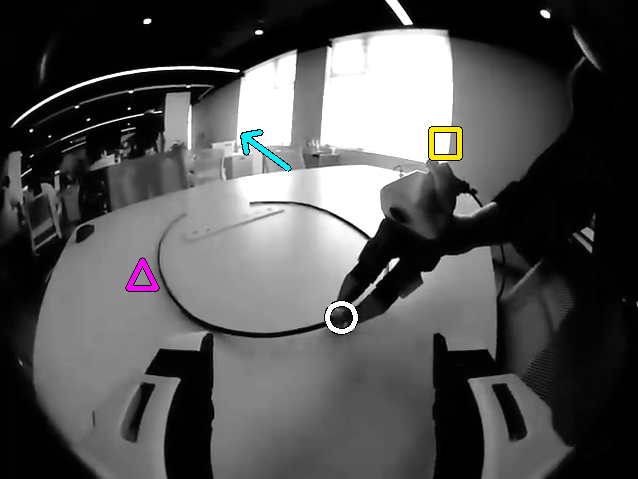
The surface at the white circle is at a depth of 23 centimeters.
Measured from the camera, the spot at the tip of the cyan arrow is 401 centimeters away.
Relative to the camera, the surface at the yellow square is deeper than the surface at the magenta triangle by 160 centimeters.
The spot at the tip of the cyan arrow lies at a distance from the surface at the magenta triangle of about 466 centimeters.
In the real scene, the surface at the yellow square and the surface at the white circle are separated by 243 centimeters, point to point.
